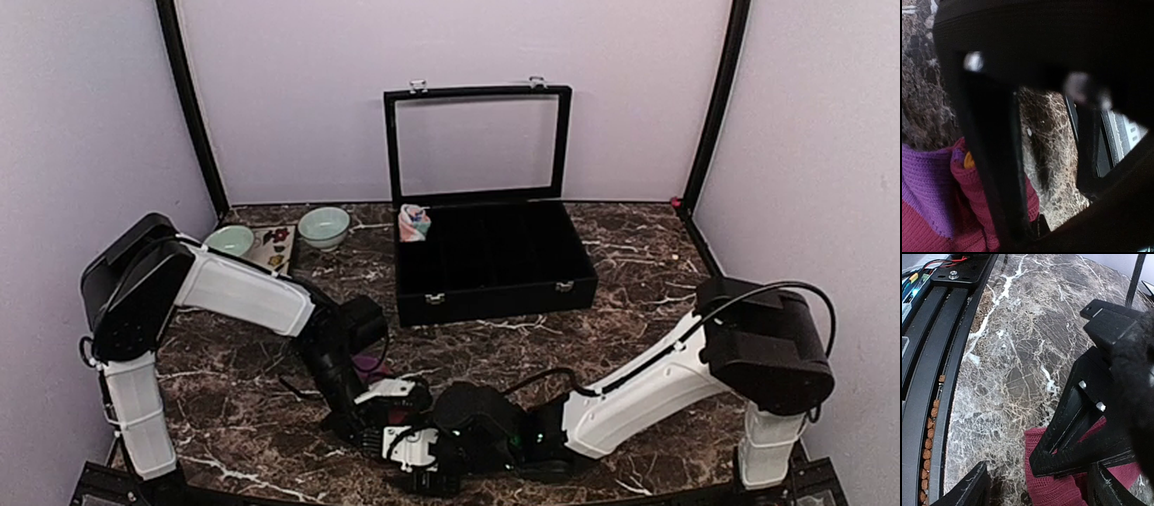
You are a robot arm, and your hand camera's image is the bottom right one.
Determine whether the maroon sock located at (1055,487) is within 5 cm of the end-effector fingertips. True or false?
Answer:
True.
